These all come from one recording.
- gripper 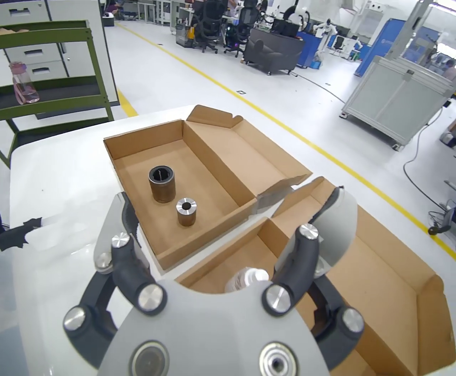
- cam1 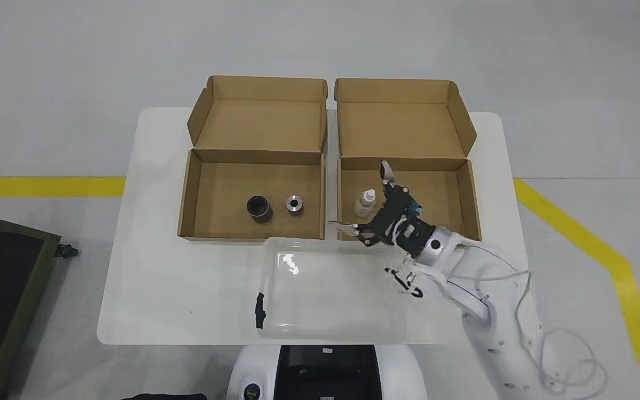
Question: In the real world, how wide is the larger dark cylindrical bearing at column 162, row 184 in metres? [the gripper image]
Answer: About 0.047 m.

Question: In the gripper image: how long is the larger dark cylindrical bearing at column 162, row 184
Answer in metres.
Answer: 0.081 m.

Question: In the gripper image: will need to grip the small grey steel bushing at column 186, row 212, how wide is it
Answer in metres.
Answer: The small grey steel bushing at column 186, row 212: about 0.035 m.

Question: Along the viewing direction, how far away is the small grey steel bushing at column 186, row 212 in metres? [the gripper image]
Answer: Estimated at 0.319 m.

